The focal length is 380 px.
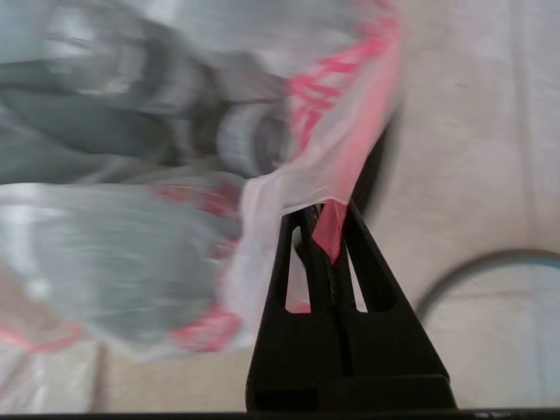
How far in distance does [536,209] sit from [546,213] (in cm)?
1.2

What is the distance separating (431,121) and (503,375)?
319mm

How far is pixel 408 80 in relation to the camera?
1.332 ft

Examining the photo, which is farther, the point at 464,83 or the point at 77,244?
the point at 464,83

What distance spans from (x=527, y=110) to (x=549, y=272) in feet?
0.599

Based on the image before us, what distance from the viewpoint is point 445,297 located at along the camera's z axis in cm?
43.9

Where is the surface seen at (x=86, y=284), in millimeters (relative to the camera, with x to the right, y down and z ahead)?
(-97, 37, 188)

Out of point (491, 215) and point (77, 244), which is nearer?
point (77, 244)

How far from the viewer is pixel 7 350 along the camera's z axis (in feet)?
1.572

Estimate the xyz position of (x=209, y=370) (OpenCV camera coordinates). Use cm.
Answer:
(-10.0, 22.6, 52.7)

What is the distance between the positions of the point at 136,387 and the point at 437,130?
0.545m

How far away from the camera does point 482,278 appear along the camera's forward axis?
427mm

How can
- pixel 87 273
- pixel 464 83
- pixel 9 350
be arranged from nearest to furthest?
pixel 87 273, pixel 464 83, pixel 9 350

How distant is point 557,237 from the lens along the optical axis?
403 millimetres

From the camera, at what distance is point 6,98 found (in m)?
0.195

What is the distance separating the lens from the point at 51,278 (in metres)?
0.188

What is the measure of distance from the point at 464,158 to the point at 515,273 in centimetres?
14.7

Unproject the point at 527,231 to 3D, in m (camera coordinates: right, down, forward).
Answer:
(0.276, 0.024, 0.408)

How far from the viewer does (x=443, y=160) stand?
413 millimetres

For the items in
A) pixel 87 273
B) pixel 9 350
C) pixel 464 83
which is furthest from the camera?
pixel 9 350

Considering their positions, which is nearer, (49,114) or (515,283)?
(49,114)

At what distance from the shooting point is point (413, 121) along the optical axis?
41.1cm

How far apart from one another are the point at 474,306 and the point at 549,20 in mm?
315
